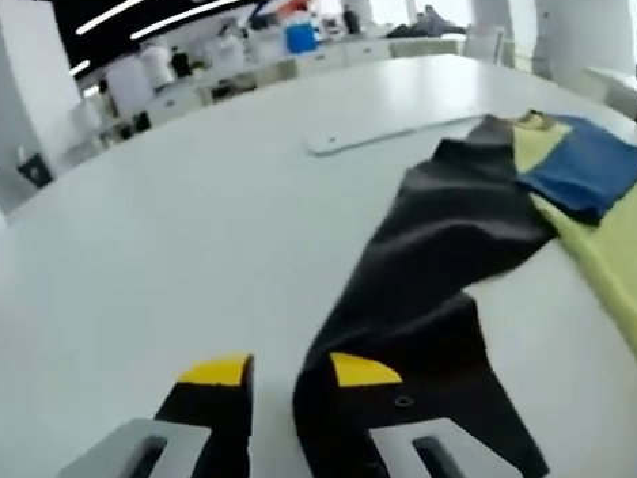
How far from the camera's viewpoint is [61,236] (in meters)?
0.299

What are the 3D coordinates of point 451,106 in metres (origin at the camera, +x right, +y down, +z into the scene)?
(0.206, -0.196, 0.371)

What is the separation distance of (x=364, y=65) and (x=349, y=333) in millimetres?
878

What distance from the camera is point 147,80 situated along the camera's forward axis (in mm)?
1629

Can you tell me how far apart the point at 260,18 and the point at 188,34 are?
1.576 meters

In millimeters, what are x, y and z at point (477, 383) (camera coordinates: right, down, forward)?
(71, 62, 101)

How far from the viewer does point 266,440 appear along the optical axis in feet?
0.330

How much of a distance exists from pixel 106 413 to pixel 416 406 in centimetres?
16.1

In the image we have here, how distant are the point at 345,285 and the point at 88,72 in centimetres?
643.7

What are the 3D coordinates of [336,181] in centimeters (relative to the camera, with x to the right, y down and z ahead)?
(1.6, -5.1, 25.3)

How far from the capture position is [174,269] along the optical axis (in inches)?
7.84

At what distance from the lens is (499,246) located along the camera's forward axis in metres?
0.153

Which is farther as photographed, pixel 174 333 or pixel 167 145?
pixel 167 145

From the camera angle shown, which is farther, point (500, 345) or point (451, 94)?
point (451, 94)

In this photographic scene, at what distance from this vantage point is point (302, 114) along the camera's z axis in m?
0.443

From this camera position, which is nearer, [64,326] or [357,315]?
[357,315]

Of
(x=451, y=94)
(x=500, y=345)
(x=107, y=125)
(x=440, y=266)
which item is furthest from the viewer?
(x=107, y=125)

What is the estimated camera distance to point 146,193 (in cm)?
33.0

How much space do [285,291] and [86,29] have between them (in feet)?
18.818

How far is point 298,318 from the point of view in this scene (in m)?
0.150

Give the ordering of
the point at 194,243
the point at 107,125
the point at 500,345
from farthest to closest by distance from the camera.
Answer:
the point at 107,125 → the point at 194,243 → the point at 500,345

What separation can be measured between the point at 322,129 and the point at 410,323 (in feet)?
0.990

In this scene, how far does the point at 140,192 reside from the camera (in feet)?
1.110
